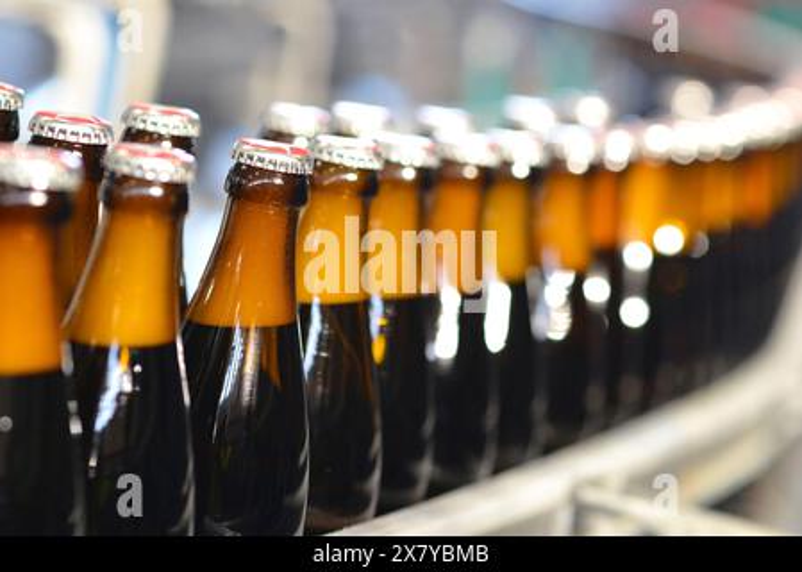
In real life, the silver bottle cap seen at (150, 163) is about 2.9 cm long.
